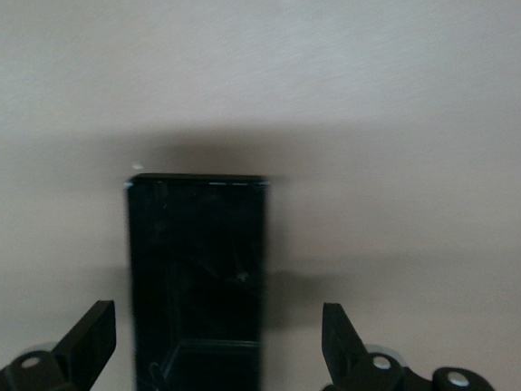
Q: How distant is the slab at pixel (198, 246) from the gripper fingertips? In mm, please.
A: Distance is 31 mm.
